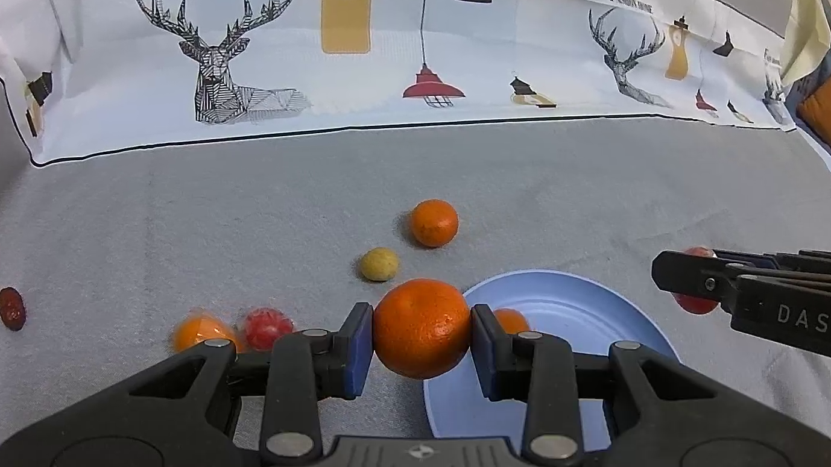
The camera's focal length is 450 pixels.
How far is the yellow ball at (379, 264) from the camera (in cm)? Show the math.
Actual size ≈ 2.9 cm
Edges: (359, 264), (399, 264)
Size in the image = 399 - 359 = 40 px
Depth = focal length × actual size / size in the image = 450 × 2.9 / 40 = 32.6 cm
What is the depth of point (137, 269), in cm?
27.7
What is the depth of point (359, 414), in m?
0.248
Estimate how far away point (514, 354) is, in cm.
10.4
